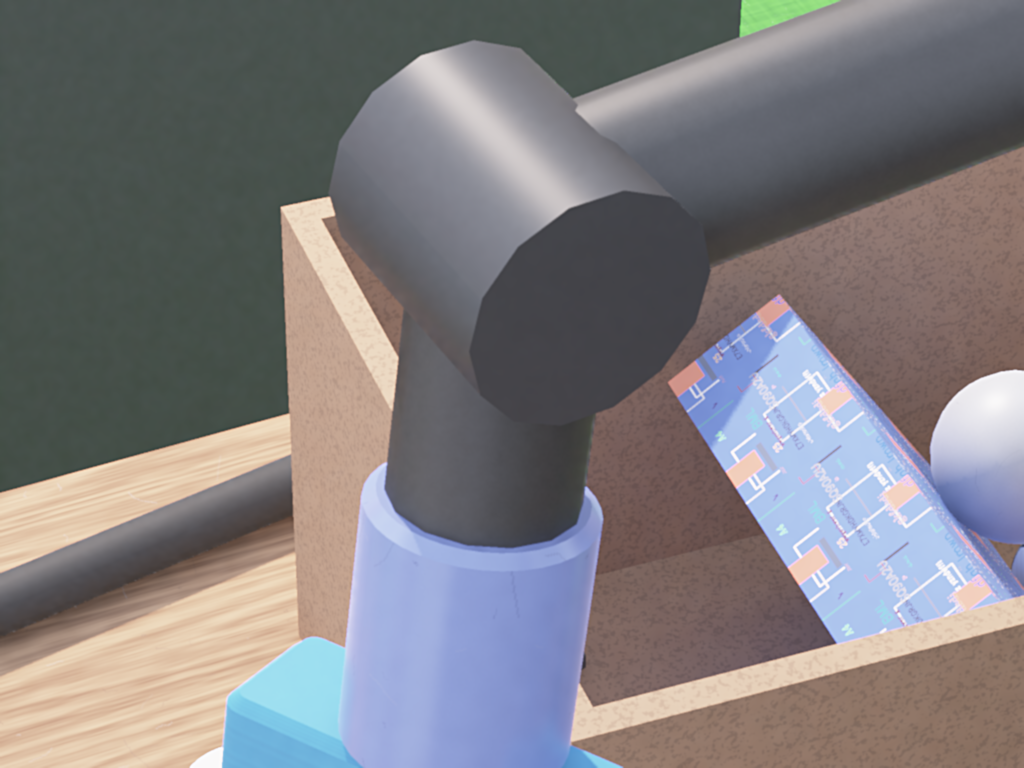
**Question:** Please identify which of pixel (x=20, y=389) and the box at pixel (x=835, y=482) is nearest the camera.
(A) pixel (x=20, y=389)
(B) the box at pixel (x=835, y=482)
**Answer:** (B) the box at pixel (x=835, y=482)

**Question:** depth check: pixel (x=466, y=454) vs pixel (x=272, y=499), which is farther
(A) pixel (x=466, y=454)
(B) pixel (x=272, y=499)
**Answer:** (B) pixel (x=272, y=499)

**Question:** Distance from camera: which is greater, pixel (x=710, y=284) or pixel (x=673, y=120)?
(A) pixel (x=673, y=120)
(B) pixel (x=710, y=284)
**Answer:** (B) pixel (x=710, y=284)

**Question:** How far into the scene is pixel (x=590, y=629), counting from the camera?
(A) 1.41 meters
(B) 2.08 meters
**Answer:** (A) 1.41 meters

